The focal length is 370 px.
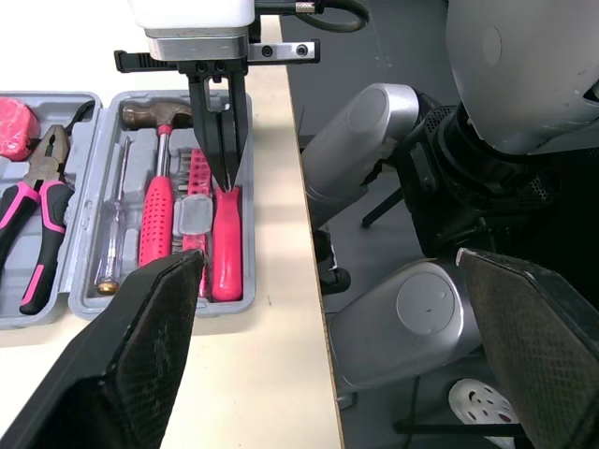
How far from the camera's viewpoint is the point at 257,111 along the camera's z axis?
0.337 m

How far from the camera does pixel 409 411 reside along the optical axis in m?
0.876

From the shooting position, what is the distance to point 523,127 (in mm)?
204

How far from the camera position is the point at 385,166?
447 mm

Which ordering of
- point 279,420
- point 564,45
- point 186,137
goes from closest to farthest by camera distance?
point 564,45 → point 279,420 → point 186,137

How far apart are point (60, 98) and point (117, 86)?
0.164ft

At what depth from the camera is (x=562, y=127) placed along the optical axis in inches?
7.34

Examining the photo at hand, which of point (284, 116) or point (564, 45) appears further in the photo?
point (284, 116)

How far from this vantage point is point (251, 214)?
26.8cm

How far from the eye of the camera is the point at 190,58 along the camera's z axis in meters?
0.172

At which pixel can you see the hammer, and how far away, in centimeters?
(157, 177), 27.6 centimeters

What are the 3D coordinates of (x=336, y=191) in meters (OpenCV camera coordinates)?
(0.047, -0.046, 0.494)

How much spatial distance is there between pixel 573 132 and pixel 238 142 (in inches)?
7.39

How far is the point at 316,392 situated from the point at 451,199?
0.644ft

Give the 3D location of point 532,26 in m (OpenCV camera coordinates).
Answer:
(0.106, -0.091, 0.167)

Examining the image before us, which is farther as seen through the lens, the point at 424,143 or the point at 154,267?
the point at 424,143

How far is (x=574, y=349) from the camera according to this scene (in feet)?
0.200
